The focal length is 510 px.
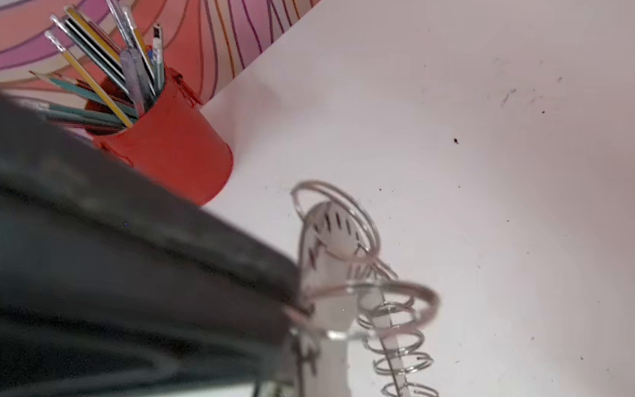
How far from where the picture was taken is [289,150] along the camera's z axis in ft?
1.864

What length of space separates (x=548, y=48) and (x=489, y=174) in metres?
0.152

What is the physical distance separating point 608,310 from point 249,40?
552mm

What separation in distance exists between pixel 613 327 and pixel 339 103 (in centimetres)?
35.7

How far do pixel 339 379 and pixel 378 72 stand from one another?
1.752ft

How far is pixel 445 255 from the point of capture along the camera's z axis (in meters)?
0.423

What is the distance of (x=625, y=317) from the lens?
33.5cm

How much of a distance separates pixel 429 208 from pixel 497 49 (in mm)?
190

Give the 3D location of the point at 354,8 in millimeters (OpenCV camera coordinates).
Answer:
(50, -214, 659)

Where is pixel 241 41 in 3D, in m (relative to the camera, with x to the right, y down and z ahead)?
(-0.093, -0.187, 0.719)

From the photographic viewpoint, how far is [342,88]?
59.0 centimetres

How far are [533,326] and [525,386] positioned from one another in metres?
0.045

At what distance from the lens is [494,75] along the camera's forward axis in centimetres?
51.0

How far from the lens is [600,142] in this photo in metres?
0.421

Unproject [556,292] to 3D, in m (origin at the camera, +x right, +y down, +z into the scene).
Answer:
(0.185, 0.068, 0.367)

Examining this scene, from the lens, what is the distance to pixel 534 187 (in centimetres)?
42.5

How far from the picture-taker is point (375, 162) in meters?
0.511

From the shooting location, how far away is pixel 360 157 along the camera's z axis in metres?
0.522
